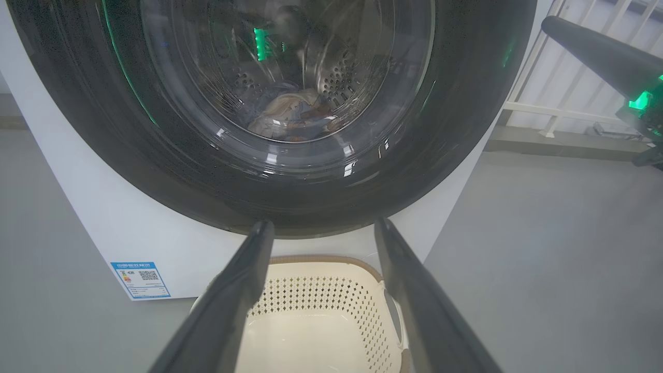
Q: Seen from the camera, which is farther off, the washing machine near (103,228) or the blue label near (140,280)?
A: That would be the blue label.
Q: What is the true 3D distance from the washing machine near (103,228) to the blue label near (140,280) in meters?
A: The distance is about 0.128 m.
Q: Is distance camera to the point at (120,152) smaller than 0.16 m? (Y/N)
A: N
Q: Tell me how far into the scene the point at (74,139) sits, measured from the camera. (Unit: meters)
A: That's 0.273 m.
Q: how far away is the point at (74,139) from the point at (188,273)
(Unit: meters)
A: The distance is about 0.265 m.
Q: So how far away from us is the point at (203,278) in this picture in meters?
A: Maybe 0.443 m.
